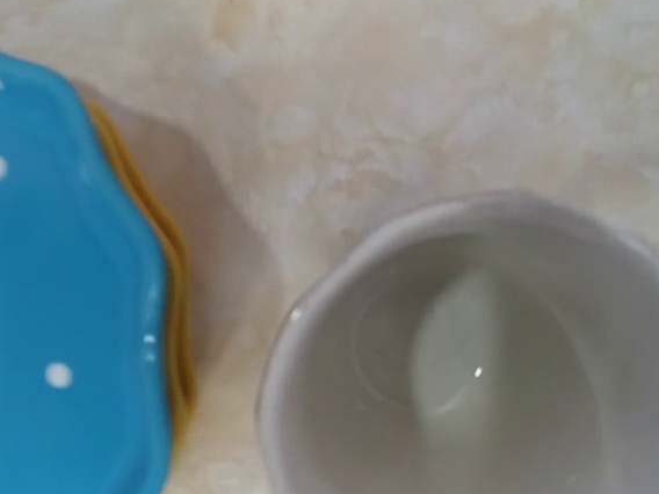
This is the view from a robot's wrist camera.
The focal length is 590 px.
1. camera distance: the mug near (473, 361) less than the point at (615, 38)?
yes
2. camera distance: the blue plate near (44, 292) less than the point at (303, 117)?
yes
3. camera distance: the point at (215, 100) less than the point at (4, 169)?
no
